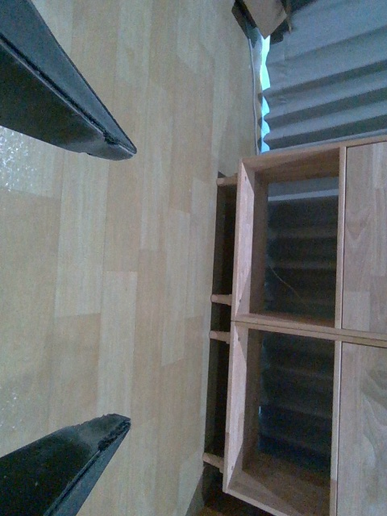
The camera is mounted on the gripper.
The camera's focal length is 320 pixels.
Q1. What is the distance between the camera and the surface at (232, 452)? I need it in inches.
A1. approx. 46.2 in

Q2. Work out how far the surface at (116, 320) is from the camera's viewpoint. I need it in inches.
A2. approx. 32.0 in

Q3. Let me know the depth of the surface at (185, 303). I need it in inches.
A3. approx. 42.8 in

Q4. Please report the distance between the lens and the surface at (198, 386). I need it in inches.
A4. approx. 46.0 in

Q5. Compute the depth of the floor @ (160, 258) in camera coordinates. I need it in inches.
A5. approx. 37.8 in

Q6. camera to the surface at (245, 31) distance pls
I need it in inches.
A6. approx. 57.1 in

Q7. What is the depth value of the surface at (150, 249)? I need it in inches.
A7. approx. 36.3 in

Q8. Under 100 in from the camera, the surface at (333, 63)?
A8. yes

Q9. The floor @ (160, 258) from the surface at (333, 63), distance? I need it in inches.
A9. approx. 48.2 in

